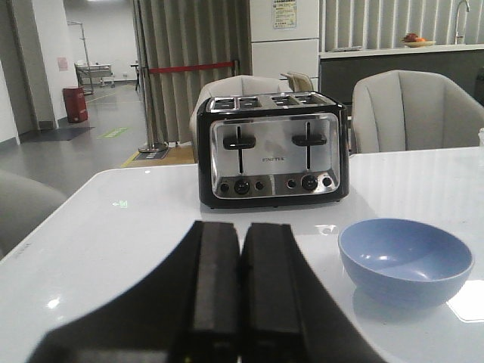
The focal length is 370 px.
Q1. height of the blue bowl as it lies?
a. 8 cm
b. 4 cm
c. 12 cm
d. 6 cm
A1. d.

